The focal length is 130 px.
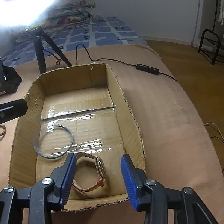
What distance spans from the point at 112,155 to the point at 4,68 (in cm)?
38.3

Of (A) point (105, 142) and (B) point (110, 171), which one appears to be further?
(A) point (105, 142)

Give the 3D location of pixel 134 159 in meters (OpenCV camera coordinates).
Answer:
(0.032, 0.063, 0.167)

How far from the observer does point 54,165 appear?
186mm

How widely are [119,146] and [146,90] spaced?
0.545 ft

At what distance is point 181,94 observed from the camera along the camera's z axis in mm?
310

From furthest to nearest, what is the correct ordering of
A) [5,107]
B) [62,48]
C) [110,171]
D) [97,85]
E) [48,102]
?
[62,48]
[97,85]
[48,102]
[110,171]
[5,107]

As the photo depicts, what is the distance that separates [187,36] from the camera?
1.435 metres

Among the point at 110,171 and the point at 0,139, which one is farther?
the point at 0,139

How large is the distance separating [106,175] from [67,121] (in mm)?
129

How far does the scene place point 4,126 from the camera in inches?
9.54

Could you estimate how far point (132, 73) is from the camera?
36.3 centimetres

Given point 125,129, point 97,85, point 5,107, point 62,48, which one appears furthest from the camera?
point 62,48

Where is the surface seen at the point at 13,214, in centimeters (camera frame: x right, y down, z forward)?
(-5.0, 5.3, 3.8)

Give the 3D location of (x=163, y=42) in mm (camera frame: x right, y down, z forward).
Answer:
(707, -916, 1480)

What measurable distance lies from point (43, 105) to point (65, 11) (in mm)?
934

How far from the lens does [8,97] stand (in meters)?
0.321

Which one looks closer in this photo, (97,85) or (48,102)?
(48,102)

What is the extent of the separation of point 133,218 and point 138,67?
36.8cm

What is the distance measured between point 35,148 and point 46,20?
1065 millimetres

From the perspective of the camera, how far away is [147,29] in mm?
1390

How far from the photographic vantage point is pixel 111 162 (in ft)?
0.630

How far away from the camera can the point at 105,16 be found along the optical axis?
3.929 ft
